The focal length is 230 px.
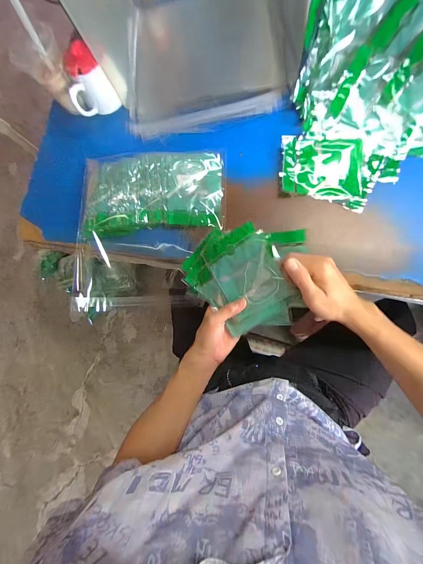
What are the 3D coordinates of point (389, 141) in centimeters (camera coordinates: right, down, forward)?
(30.3, -23.9, 39.8)

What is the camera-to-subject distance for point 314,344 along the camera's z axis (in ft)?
2.01

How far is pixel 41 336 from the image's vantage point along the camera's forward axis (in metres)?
1.28

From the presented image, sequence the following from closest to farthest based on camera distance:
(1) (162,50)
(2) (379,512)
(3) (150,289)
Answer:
(2) (379,512)
(1) (162,50)
(3) (150,289)

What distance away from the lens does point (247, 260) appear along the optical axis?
0.37 m

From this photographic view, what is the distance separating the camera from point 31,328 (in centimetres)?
128.7

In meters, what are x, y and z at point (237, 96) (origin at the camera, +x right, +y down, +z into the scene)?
(0.057, -0.400, 0.504)

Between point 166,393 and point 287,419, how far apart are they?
0.20 metres

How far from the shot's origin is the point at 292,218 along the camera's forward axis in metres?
0.42

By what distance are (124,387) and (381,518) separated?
47.33 inches

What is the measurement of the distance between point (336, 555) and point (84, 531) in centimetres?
21.1

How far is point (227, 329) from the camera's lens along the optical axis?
0.41m

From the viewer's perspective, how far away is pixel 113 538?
0.636 feet

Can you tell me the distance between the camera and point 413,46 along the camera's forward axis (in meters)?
0.36

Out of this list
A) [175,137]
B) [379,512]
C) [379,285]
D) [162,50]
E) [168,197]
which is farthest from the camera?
[162,50]

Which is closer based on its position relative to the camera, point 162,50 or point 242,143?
point 242,143

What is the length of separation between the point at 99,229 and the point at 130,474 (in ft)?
1.29

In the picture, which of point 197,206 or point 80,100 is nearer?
point 197,206

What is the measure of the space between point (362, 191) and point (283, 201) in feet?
0.43

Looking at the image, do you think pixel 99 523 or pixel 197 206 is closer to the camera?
pixel 99 523

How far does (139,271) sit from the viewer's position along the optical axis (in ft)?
3.85

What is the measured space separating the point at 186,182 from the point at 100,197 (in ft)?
0.57

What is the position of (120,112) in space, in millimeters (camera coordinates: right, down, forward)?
(-195, -363, 502)
